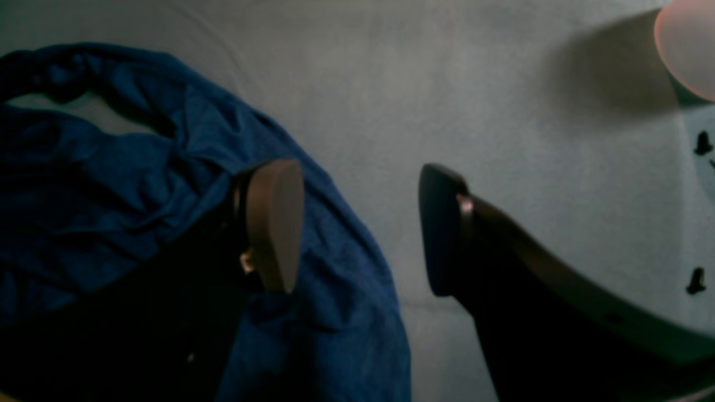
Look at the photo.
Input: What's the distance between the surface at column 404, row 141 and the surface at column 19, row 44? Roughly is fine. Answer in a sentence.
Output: As the crow flies, the surface at column 404, row 141 to the surface at column 19, row 44 is 40 cm.
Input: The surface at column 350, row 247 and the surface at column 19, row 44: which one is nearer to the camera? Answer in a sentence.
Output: Of the two, the surface at column 350, row 247 and the surface at column 19, row 44, the one nearest the camera is the surface at column 350, row 247.
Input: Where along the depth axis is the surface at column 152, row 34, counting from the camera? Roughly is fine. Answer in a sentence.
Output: The scene depth at the surface at column 152, row 34 is 27 cm.
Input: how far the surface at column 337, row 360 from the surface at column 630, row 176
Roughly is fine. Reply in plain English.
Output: Straight-line distance, the surface at column 337, row 360 to the surface at column 630, row 176: 21 cm.
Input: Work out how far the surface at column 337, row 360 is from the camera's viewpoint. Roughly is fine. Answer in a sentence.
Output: Relative to the camera, the surface at column 337, row 360 sits at a depth of 18 cm.
